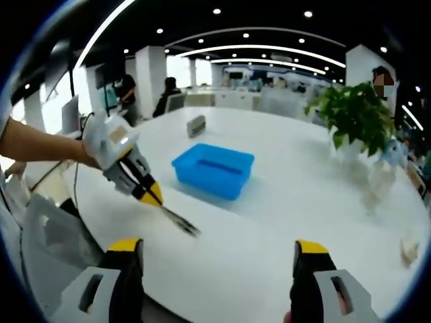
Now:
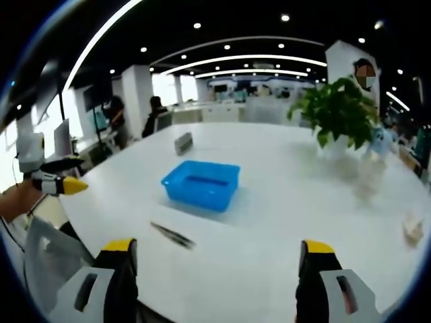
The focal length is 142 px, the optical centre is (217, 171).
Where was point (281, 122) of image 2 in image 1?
[296, 116]
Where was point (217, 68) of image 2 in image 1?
[233, 55]
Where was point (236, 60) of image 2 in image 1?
[254, 50]
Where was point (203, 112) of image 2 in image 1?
[216, 97]
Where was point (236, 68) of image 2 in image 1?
[253, 57]
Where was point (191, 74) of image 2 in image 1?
[207, 58]
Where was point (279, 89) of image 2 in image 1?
[296, 83]
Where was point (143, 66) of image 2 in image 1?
[158, 48]
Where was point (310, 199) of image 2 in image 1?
[319, 199]
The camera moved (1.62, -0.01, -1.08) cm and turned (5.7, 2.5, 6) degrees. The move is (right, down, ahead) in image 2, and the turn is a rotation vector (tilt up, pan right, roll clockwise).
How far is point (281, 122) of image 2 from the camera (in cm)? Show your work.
Match in image 1: (296, 116)
Lens distortion: too large to triangulate
Depth by eye ≈ 150.4 cm
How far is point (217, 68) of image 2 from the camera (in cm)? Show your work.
Match in image 1: (233, 55)
Lens distortion: too large to triangulate
Depth by eye ≈ 495.7 cm
